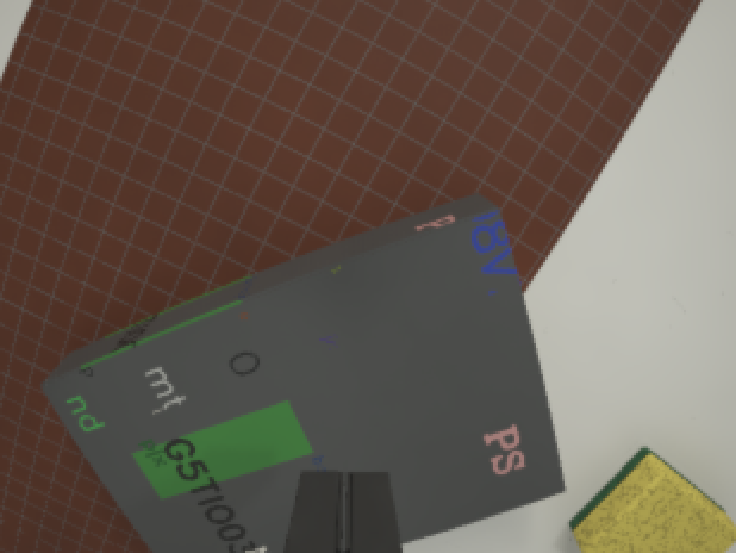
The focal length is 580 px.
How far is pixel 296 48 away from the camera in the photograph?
0.657ft

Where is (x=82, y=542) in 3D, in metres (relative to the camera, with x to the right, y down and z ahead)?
(-0.155, 0.138, 0.261)

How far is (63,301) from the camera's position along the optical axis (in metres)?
0.222

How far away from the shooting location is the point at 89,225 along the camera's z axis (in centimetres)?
21.4

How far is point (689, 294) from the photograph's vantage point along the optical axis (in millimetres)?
236

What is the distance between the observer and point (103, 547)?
0.262 metres

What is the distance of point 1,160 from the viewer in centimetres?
20.3

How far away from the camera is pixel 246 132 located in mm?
208

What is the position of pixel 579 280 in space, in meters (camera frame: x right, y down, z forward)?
(0.088, -0.001, 0.232)

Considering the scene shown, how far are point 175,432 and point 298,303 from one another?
7.2 centimetres

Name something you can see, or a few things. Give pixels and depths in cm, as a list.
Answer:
- sponge (653, 527): 24.5 cm
- book (322, 389): 20.6 cm

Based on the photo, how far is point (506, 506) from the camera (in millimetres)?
227

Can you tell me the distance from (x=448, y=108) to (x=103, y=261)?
0.147 meters
